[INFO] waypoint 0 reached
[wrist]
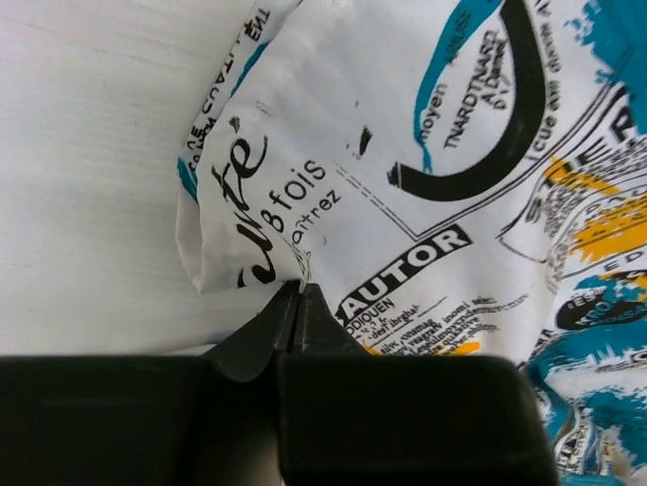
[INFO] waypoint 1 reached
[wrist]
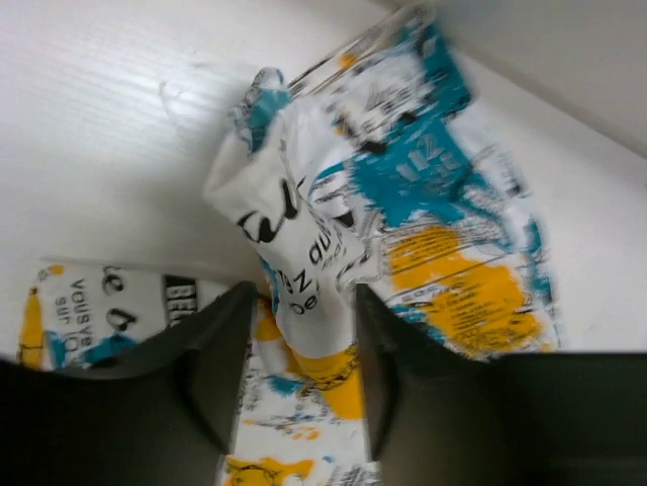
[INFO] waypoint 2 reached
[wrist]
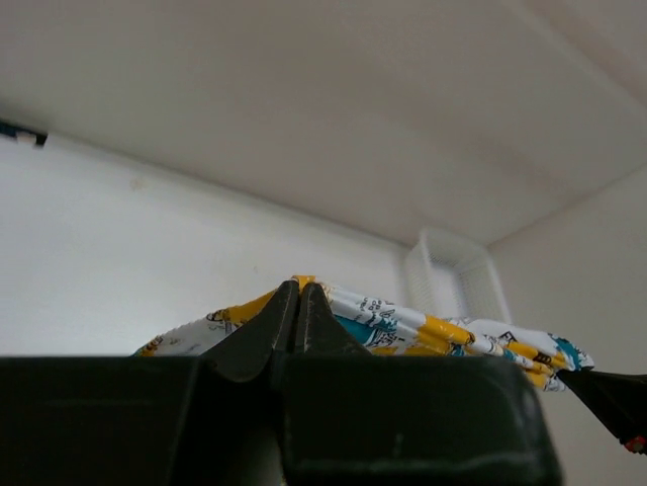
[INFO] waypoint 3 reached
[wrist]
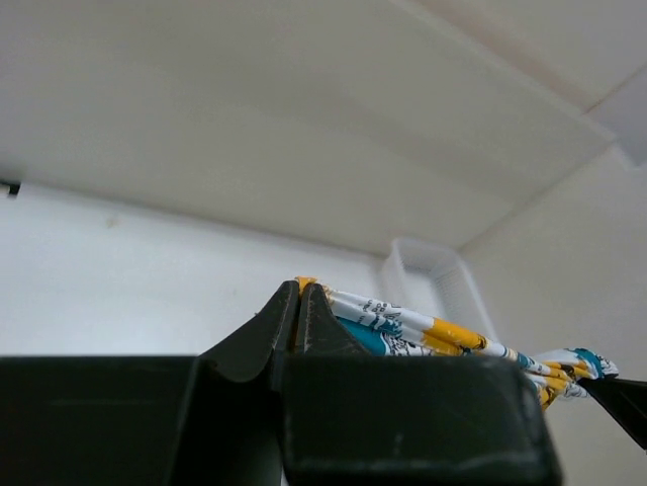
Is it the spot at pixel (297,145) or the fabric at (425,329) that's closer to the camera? the fabric at (425,329)
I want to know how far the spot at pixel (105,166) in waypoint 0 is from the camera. roughly 13.8cm
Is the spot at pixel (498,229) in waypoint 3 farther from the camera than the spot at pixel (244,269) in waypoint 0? yes
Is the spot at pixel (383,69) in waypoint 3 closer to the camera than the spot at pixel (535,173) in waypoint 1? no
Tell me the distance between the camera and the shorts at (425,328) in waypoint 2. roughly 20.6cm
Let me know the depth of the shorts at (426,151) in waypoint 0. roughly 11.8cm
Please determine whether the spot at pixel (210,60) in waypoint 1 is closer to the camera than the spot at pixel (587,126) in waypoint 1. yes
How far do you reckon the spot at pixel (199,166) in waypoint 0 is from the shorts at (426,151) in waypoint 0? roughly 7.4cm
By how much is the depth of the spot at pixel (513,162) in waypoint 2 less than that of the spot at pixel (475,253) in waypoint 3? 29.8cm
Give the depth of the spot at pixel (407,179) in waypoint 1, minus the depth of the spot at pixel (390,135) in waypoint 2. -40.4cm
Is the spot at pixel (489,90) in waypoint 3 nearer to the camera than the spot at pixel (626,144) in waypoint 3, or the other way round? the spot at pixel (489,90) in waypoint 3
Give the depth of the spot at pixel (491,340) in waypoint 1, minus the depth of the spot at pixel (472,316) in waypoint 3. -68.7cm
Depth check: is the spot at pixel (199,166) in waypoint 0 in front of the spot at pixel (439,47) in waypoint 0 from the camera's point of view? no
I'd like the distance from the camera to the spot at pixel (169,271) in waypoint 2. roughly 69.0cm
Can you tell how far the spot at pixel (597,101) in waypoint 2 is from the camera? roughly 65.2cm
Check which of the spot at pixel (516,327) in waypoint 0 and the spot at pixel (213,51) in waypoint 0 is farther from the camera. the spot at pixel (516,327) in waypoint 0
